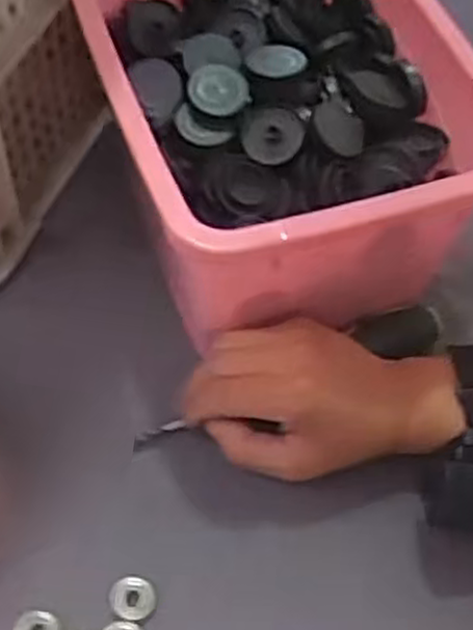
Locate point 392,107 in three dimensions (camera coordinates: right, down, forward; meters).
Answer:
(0.084, -0.112, 0.441)

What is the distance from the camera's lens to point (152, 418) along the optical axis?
451mm

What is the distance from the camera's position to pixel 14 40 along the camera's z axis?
17.45 inches

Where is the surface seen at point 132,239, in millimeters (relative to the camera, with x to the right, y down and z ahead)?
(-68, -49, 518)

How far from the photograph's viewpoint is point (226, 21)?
1.476 ft

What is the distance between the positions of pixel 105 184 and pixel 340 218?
21.0cm

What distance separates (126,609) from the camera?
0.392 meters

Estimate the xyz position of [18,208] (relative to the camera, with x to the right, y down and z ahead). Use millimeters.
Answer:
(-144, -70, 518)

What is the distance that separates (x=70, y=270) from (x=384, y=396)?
0.213 meters

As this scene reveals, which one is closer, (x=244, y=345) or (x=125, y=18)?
(x=244, y=345)

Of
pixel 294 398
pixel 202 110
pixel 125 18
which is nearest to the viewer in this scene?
pixel 294 398

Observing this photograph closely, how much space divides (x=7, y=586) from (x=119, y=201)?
0.820 feet

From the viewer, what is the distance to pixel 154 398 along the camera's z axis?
0.455 metres

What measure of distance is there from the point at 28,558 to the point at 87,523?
3.7 centimetres

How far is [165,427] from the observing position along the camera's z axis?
45.1 cm

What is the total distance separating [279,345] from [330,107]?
0.133 m

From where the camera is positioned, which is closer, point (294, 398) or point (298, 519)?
point (294, 398)

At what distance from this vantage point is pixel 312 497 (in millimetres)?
442

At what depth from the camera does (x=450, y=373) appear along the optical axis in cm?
43.2

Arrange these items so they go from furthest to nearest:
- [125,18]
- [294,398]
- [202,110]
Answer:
[125,18], [202,110], [294,398]

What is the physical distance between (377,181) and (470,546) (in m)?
0.199

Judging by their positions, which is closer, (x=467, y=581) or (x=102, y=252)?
(x=467, y=581)

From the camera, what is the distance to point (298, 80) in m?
0.434
